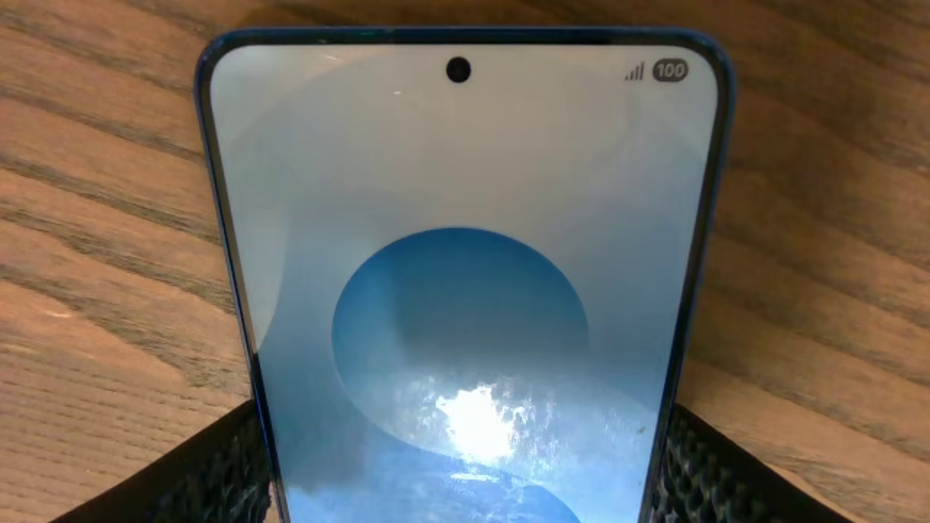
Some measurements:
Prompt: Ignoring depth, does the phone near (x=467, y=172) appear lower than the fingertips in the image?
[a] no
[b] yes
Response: [a] no

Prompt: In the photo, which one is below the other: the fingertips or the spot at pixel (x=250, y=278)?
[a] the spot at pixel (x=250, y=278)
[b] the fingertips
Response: [b] the fingertips

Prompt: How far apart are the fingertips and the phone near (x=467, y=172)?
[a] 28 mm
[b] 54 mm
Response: [b] 54 mm

